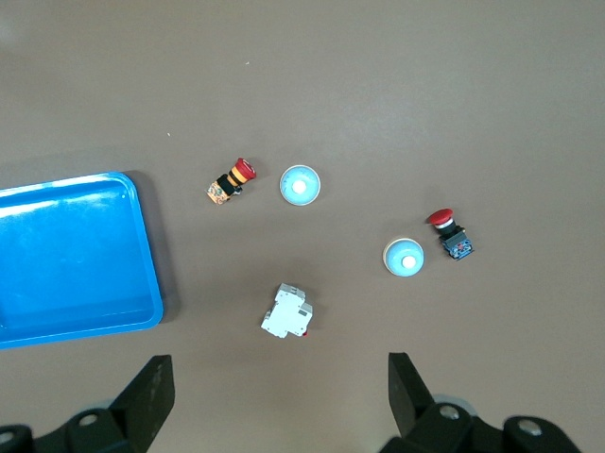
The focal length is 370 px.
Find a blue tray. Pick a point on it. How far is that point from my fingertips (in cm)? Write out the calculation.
Where the fingertips would meet: pixel (280, 361), depth ≈ 16.4 cm
Blue tray: pixel (78, 278), depth ≈ 62.5 cm
Forward = object depth - fingertip depth = 62.5 - 16.4 = 46.1 cm
Right of the fingertips ≈ -37.8 cm
Down from the fingertips ≈ 2.8 cm
Distance = √(forward² + right² + down²) = √(46.1² + (-37.8)² + 2.8²) = 59.7 cm
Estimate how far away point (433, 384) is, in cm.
64.2
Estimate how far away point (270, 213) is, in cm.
59.9
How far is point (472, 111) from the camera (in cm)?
56.2
